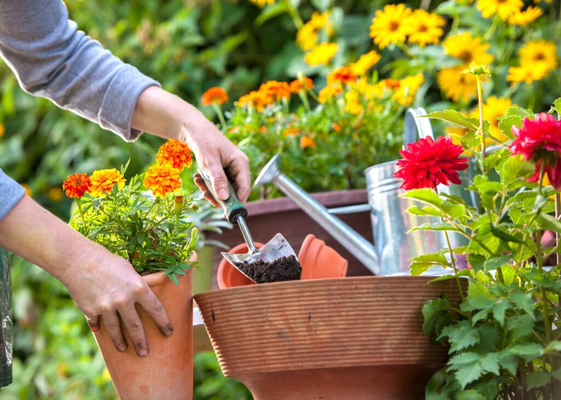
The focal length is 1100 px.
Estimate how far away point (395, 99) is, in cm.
213.7
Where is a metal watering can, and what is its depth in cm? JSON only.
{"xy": [381, 210], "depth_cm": 169.4}
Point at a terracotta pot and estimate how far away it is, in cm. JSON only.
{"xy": [327, 337], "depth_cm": 121.8}
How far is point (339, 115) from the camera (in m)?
2.069
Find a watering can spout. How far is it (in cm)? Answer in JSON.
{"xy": [321, 215], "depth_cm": 168.3}
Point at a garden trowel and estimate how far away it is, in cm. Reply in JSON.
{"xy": [253, 253], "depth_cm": 143.8}
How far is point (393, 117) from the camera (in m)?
2.088
